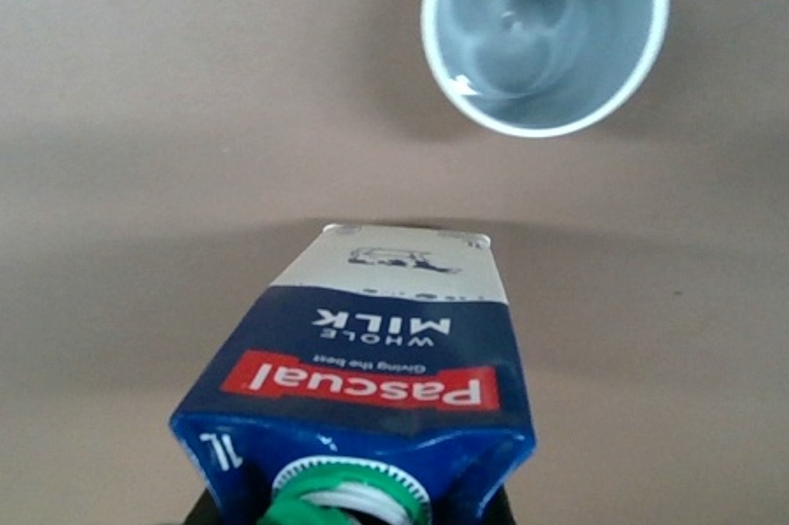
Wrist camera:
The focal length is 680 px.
From the fingertips, the distance to the cup comes to 9.9 inches.
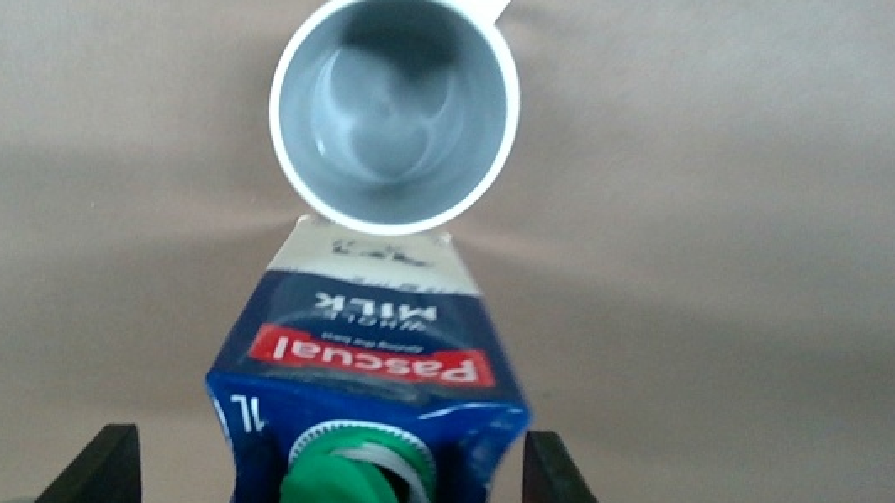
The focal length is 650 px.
From the fingertips, the distance to the milk comes to 1.4 inches.
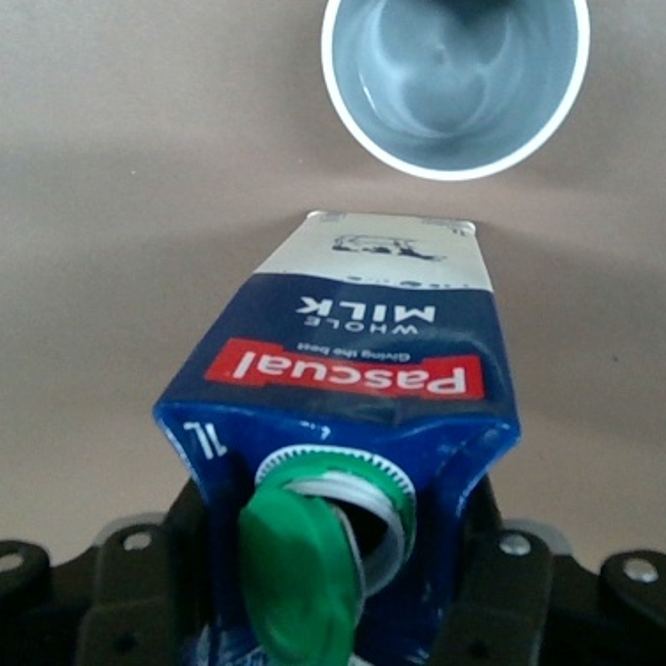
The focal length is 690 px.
From the fingertips, the distance to the milk at (347,348) comes to 1.7 inches.
